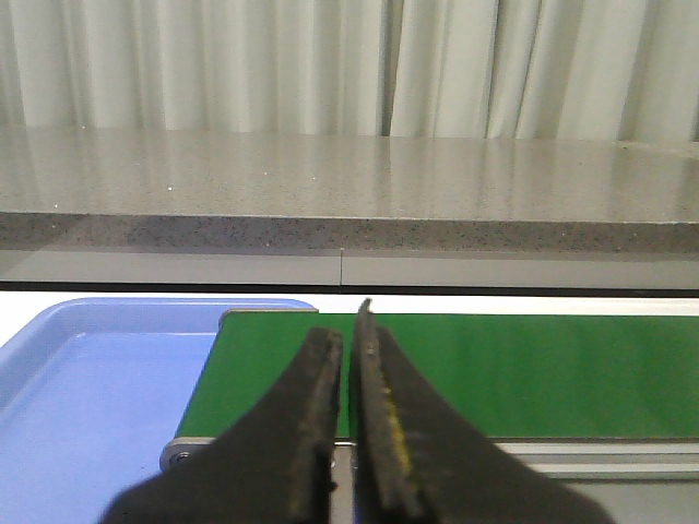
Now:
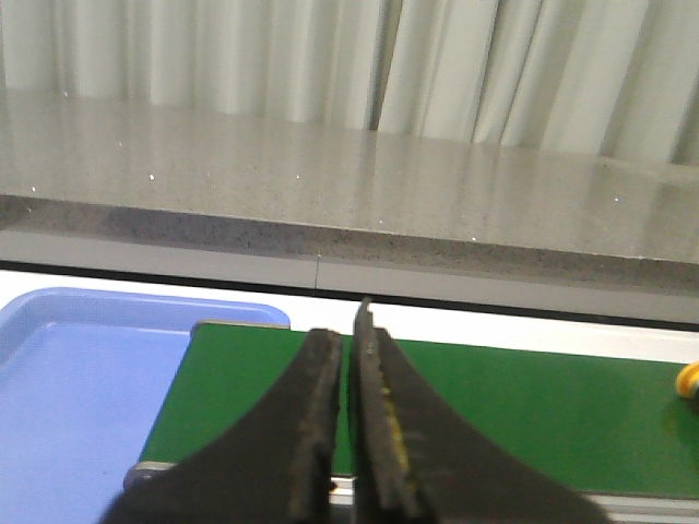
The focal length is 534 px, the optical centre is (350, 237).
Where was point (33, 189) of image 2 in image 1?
[55, 206]
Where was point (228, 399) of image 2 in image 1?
[261, 379]
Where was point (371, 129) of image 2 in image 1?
[384, 135]
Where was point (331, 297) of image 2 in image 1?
[357, 292]
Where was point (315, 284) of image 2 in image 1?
[340, 280]
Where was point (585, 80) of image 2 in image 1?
[595, 65]
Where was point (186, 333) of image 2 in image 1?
[212, 333]
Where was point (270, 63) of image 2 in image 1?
[278, 79]
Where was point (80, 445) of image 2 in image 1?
[114, 444]
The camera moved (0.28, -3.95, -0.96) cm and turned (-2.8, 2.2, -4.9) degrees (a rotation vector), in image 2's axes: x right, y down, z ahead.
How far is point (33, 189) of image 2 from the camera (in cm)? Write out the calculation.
Match in image 1: (55, 206)
Lens distortion: small
With the camera's turn undone = (55, 206) rotated by (2.8, -2.2, 4.9) degrees = (31, 152)
Disparity in y = 152 − 189 = -37 px
Pixels from centre = 152 − 237 = -85 px
Depth = (focal length × move down − pixels from centre × move ahead) ÷ disparity = (534 × (-3.95) − (-85) × (-0.96)) ÷ (-37) = (-2109.3 − 81.6) ÷ (-37) = -2190.9 ÷ (-37) = 59.2 cm
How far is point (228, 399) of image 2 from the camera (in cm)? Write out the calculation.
Match in image 1: (261, 379)
Lens distortion: small
With the camera's turn undone = (261, 379) rotated by (2.8, -2.2, 4.9) degrees = (230, 343)
Disparity in y = 343 − 399 = -56 px
Pixels from centre = 343 − 237 = 106 px
Depth = (focal length × move down − pixels from centre × move ahead) ÷ disparity = (534 × (-3.95) − 106 × (-0.96)) ÷ (-56) = (-2109.3 − (-101.76)) ÷ (-56) = -2007.54 ÷ (-56) = 35.8 cm
